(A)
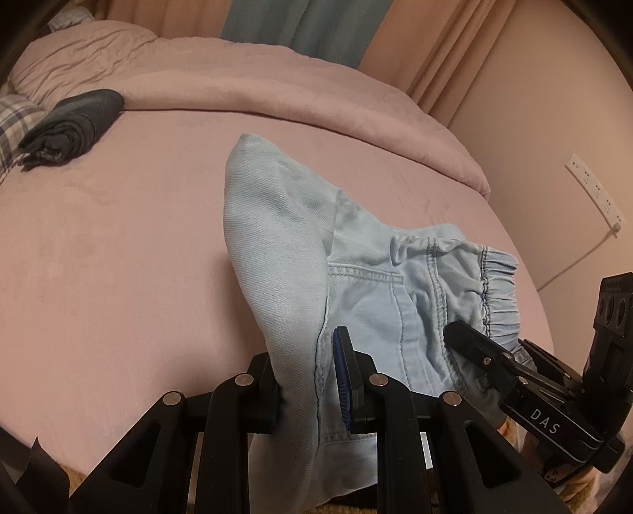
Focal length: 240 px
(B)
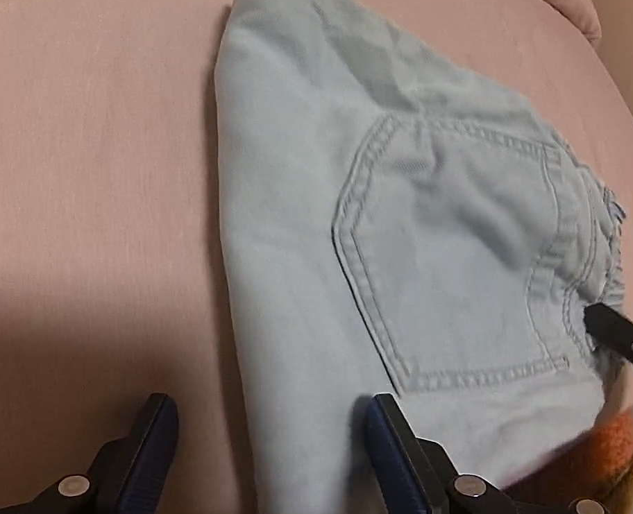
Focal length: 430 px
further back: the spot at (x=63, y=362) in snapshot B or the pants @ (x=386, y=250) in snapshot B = pants @ (x=386, y=250) in snapshot B
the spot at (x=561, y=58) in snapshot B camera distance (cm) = 45.5
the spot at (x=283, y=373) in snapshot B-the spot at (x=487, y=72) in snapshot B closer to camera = spot at (x=283, y=373) in snapshot B
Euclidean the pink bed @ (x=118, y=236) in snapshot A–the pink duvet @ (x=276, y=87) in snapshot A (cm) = 48.0
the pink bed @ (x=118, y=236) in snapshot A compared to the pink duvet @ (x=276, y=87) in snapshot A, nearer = pink bed
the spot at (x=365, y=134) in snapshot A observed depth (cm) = 52.9
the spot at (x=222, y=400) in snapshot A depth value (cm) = 6.1
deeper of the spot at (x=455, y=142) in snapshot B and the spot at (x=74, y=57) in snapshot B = spot at (x=455, y=142) in snapshot B
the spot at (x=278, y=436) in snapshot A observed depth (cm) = 7.8
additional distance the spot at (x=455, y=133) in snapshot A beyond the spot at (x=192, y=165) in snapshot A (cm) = 78.9
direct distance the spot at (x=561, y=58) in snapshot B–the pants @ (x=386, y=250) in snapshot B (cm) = 50.6
